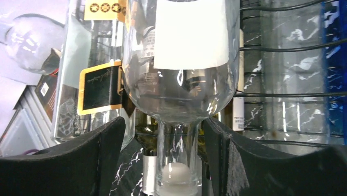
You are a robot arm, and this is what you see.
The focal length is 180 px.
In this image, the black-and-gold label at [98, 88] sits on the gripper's left.
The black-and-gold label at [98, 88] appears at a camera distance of 0.16 meters.
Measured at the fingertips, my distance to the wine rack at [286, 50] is 0.21 meters.
